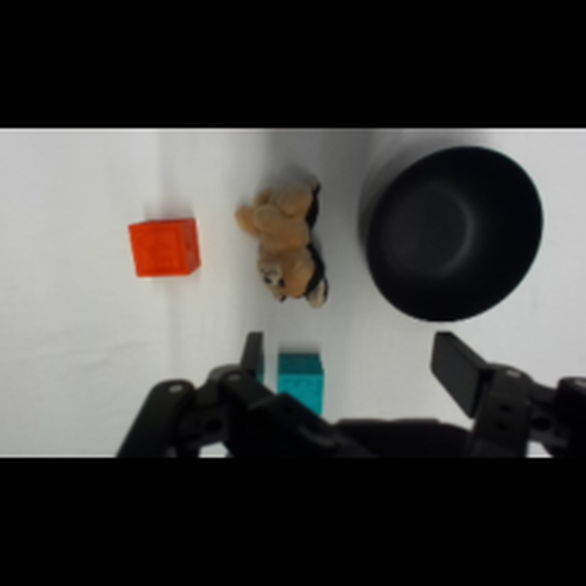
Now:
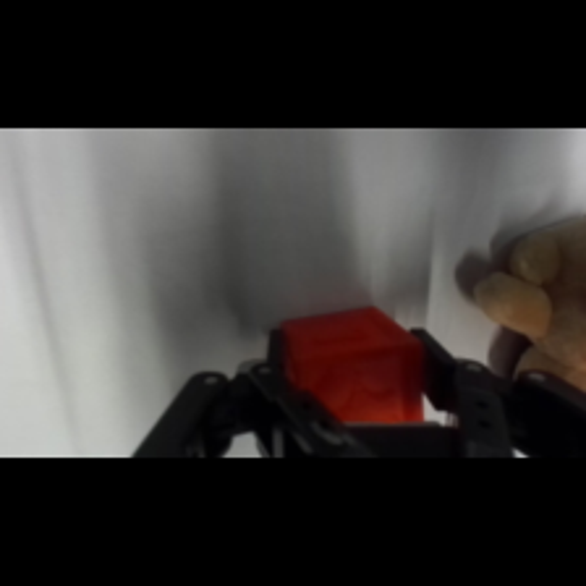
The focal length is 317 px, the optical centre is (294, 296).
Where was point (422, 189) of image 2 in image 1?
[217, 163]
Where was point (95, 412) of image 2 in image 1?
[66, 253]
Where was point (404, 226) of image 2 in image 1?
[209, 180]
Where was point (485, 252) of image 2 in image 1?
[251, 197]
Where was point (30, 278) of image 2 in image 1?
[41, 185]
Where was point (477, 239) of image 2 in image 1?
[247, 190]
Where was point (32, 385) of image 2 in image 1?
[39, 236]
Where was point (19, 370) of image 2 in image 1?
[34, 227]
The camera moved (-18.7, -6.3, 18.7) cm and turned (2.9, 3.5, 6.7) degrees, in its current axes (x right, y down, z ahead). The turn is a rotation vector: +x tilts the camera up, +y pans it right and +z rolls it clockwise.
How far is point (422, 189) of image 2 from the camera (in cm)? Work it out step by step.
Match in image 1: (217, 163)
Lens distortion: small
With the camera's turn undone = (217, 163) rotated by (-2.9, -3.5, -6.7) degrees = (184, 190)
Parallax in x = 184 - 422 = -238 px
Pixels from centre = 184 - 294 = -110 px
Depth = (focal length * move right - pixels from centre * move ahead) / parallax = (317 * (-18.7) - (-110) * 18.7) / (-238) = (-5927.9 - (-2057)) / (-238) = -3870.9 / (-238) = 16.3 cm
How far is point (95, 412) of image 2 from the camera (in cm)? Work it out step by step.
Match in image 1: (66, 253)
Lens distortion: small
With the camera's turn undone = (66, 253) rotated by (-2.9, -3.5, -6.7) degrees = (33, 297)
Parallax in y = 297 - 412 = -115 px
Pixels from centre = 297 - 296 = 1 px
Depth = (focal length * move down - pixels from centre * move ahead) / parallax = (317 * (-6.3) - 1 * 18.7) / (-115) = (-1997.1 - 18.7) / (-115) = -2015.8 / (-115) = 17.5 cm
